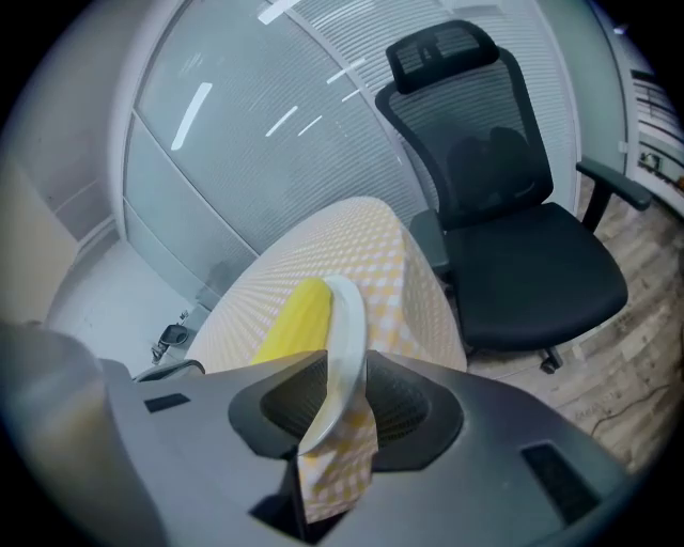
Operator: Does the camera see the table @ (x=369, y=240) from a shorter distance than the corn @ (x=294, y=314)? Yes or no?
Robot: no
Operator: Has pixel (x=448, y=205) got more than 100cm of space between it and the camera? Yes or no?
Robot: no
Operator: Of the two, pixel (x=486, y=245) and pixel (x=304, y=197), which one is farther back?
Robot: That's pixel (x=304, y=197).
Operator: How far off is pixel (x=456, y=296) from whoever took this picture, in cm?
Robot: Roughly 39.8cm from the viewpoint.
Operator: Estimate the true distance between pixel (x=456, y=142) and the table @ (x=369, y=240). Measure in cm.
Robot: approx 48.4cm
